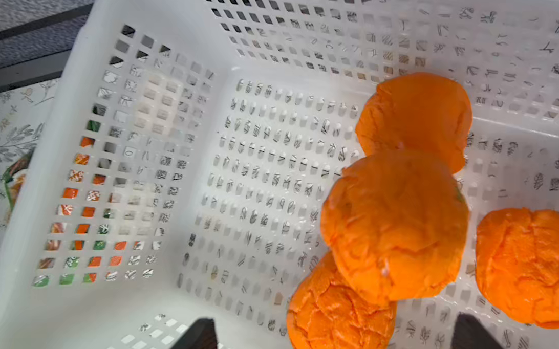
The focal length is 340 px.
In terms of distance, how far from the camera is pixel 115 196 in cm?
26.5

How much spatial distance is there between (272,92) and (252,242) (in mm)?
114

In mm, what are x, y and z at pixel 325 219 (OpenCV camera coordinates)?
(24, 20, 168)

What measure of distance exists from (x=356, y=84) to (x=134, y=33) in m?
0.159

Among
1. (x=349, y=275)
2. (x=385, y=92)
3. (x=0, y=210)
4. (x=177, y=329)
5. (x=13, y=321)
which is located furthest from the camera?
(x=0, y=210)

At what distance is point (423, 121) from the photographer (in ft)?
0.586

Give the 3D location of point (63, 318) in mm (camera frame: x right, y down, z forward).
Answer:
(-134, 83, 250)

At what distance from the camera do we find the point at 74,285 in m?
0.256

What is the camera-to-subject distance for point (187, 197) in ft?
1.008

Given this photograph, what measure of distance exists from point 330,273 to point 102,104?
0.179m

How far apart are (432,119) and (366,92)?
0.264 ft

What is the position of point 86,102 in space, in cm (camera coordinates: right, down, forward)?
(-11.9, -4.4, 23.4)

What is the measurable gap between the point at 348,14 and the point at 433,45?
0.171 feet

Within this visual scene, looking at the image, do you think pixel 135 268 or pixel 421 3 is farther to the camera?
pixel 135 268

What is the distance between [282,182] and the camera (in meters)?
0.275

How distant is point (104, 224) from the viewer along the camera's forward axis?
26.3 centimetres

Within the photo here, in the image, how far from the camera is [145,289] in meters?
0.297

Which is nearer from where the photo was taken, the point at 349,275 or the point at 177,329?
the point at 349,275

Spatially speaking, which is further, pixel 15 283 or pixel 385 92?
pixel 15 283

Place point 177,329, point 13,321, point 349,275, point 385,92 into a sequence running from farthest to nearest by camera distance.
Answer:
point 177,329 > point 13,321 > point 385,92 > point 349,275

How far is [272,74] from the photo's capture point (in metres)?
0.285

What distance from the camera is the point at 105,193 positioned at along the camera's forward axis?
258 mm
